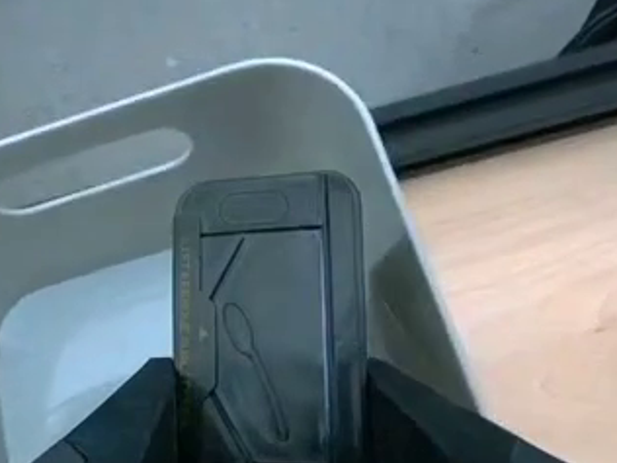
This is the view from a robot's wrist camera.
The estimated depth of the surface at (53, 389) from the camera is 19.7 cm.
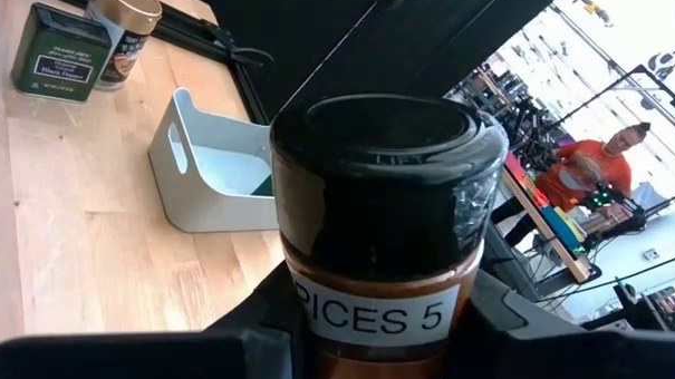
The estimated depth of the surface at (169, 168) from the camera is 35.6 cm.
